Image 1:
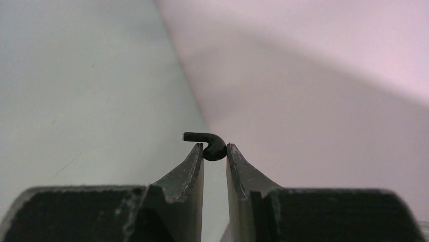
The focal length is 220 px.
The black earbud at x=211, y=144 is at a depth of 14.1 cm.
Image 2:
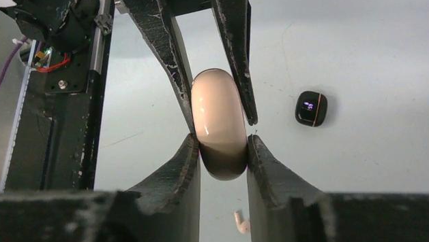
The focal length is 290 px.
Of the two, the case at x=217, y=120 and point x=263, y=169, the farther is the case at x=217, y=120.
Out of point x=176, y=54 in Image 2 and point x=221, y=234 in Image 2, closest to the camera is point x=176, y=54 in Image 2.
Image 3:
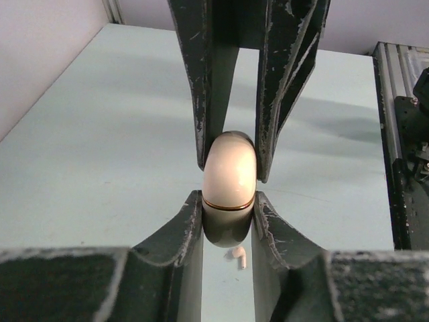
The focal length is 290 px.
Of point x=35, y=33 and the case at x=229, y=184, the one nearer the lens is the case at x=229, y=184.
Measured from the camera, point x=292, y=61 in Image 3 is 11.7 cm away.
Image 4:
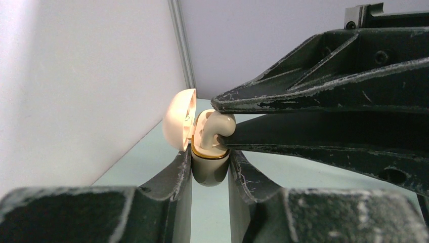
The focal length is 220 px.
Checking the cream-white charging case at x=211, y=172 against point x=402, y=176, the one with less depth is point x=402, y=176.
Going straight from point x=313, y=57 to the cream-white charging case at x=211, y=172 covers 8.8 cm.
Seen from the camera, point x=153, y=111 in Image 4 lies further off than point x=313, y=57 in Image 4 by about 62.5 cm.
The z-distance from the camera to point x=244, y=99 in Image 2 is 15.0 cm.
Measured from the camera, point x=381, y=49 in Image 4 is 10.0 cm away.
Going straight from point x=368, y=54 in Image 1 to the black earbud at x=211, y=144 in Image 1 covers 45.4 cm.
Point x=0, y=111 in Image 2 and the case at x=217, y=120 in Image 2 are 52.6 cm apart.
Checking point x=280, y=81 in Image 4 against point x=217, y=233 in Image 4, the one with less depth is point x=280, y=81 in Image 4.
